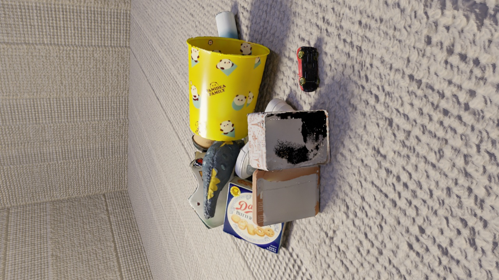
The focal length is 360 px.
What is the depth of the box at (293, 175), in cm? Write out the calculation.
Edge pixels: (288, 111), (288, 221)
Physical size across the line of sight ≈ 25.2 cm
Size in the image = 221 − 111 = 110 px
Distance from the camera = focal length × physical size / size in the image = 360 × 25.2 / 110 = 82.5 cm
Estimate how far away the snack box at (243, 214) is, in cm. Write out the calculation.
Edge pixels: (226, 201), (285, 225)
Physical size across the line of sight ≈ 18.4 cm
Size in the image = √((285 − 226)² + (225 − 201)²) = 64 px
Distance from the camera = focal length × physical size / size in the image = 360 × 18.4 / 64 = 103.5 cm
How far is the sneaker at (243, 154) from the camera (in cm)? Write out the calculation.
Edge pixels: (285, 101), (237, 174)
Physical size across the line of sight ≈ 23.4 cm
Size in the image = √((285 − 237)² + (174 − 101)²) = 87 px
Distance from the camera = focal length × physical size / size in the image = 360 × 23.4 / 87 = 96.8 cm
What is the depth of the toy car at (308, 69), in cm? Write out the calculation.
Edge pixels: (307, 46), (309, 92)
Physical size across the line of sight ≈ 10.7 cm
Size in the image = √((309 − 307)² + (92 − 46)²) = 46 px
Distance from the camera = focal length × physical size / size in the image = 360 × 10.7 / 46 = 83.7 cm
